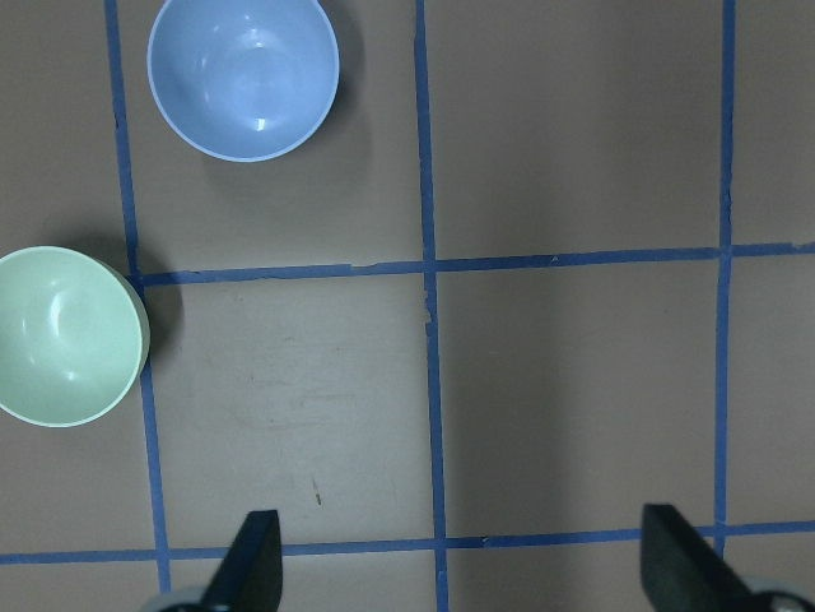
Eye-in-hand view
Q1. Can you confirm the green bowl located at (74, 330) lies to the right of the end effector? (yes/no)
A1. No.

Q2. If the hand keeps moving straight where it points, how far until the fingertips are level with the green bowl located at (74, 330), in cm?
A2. 32.4

